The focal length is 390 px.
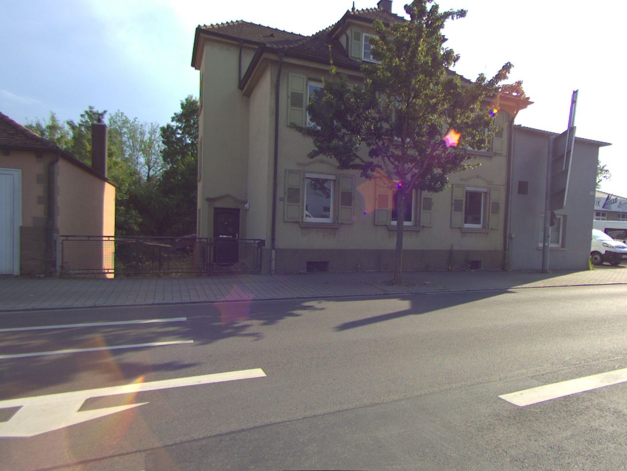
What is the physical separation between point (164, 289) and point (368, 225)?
7.12 meters

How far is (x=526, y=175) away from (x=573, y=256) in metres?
4.58

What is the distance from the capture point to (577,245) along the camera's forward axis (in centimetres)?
1714

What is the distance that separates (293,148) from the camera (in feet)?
40.3

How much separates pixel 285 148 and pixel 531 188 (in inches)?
421

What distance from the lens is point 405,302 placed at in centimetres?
826

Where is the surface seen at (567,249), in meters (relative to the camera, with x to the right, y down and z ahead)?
(11.43, 0.62, 16.97)

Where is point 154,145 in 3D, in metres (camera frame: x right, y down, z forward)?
(-26.22, -14.26, 64.64)

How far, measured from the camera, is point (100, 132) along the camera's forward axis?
18.7m

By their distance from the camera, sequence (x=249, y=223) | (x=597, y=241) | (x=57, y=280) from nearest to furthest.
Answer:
(x=57, y=280), (x=249, y=223), (x=597, y=241)

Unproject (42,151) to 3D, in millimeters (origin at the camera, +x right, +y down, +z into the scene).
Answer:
(-6886, -2055, 10079)

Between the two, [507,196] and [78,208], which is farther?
[507,196]

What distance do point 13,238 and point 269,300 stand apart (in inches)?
272

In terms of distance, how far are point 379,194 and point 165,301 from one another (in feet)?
26.5

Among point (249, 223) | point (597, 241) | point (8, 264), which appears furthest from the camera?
point (597, 241)

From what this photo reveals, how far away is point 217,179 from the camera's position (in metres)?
14.8

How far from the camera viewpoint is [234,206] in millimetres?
15293

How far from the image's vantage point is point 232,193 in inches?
593

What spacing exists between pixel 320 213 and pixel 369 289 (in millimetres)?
6219

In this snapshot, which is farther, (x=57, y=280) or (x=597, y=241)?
(x=597, y=241)

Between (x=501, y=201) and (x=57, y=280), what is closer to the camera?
(x=57, y=280)

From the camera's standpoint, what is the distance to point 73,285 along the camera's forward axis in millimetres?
8846

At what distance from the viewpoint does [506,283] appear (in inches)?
449
